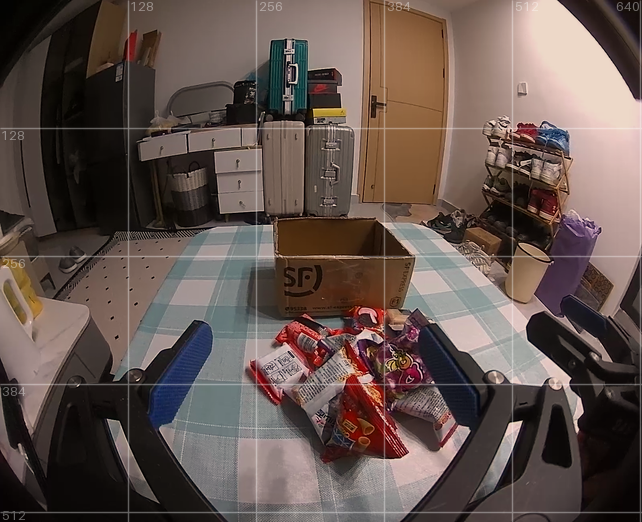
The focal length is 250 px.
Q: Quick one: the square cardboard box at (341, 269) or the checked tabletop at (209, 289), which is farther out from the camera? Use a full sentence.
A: Out of the checked tabletop at (209, 289) and the square cardboard box at (341, 269), the one further from the camera is the checked tabletop.
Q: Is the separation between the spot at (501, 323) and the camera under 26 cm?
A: nope
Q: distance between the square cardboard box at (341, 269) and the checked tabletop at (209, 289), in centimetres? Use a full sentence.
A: The square cardboard box at (341, 269) and the checked tabletop at (209, 289) sit about 31 cm from each other.
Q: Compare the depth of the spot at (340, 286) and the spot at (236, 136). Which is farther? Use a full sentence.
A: Of the spot at (340, 286) and the spot at (236, 136), the more remote from the camera is the spot at (236, 136).
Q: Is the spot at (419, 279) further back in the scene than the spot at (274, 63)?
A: nope
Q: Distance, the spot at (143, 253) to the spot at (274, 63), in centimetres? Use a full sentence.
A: The segment joining the spot at (143, 253) and the spot at (274, 63) has a length of 198 cm.
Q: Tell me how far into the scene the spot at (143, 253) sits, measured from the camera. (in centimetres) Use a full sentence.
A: From where the picture was taken, the spot at (143, 253) is about 173 cm away.
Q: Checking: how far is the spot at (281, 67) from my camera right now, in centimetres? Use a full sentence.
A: The distance from the camera to the spot at (281, 67) is 169 cm.
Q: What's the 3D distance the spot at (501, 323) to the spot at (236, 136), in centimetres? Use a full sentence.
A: The distance separating the spot at (501, 323) and the spot at (236, 136) is roughly 216 cm.
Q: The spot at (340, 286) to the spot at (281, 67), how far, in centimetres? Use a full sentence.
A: The spot at (340, 286) and the spot at (281, 67) are 212 cm apart.
